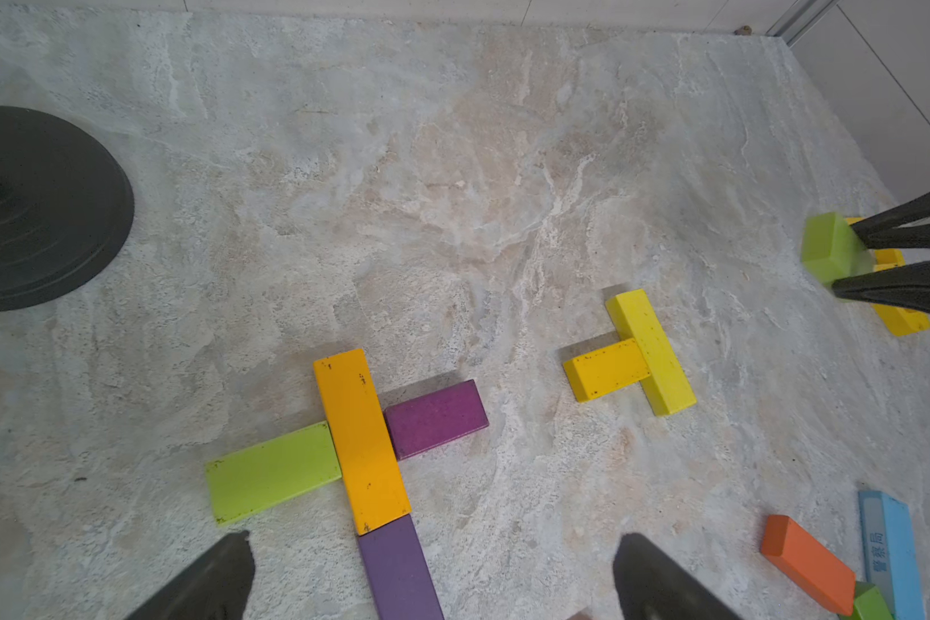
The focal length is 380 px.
How far off is the amber block seen at (359, 438) from the hand's fingertips? 117 mm.
Project the fingertip-to-microphone stand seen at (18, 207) vector onto the approach axis: how long is it? 142 mm.
In the wrist camera image, what side-to-side and up-down translation aligns the tool tip with the microphone stand? Left by 217 mm, up by 52 mm.
What's the z-distance of the purple block seen at (435, 419) from the camera? 220 mm.
